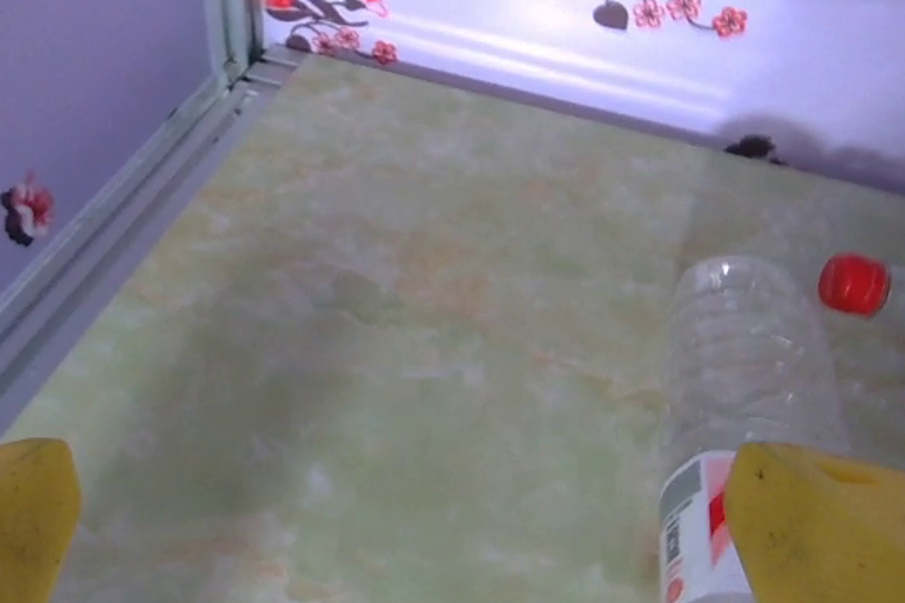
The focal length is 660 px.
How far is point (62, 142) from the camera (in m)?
0.39
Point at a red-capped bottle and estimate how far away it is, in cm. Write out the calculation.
Pixel: (857, 286)
Endpoints: (870, 317), (881, 263)
Apparent span = √((881 − 870)² + (317 − 263)²) = 55 px
True span ≈ 2.7 cm
Depth = focal length × true span / apparent span = 660 × 2.7 / 55 = 32.4 cm
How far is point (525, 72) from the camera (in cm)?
49.3
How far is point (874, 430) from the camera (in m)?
0.31
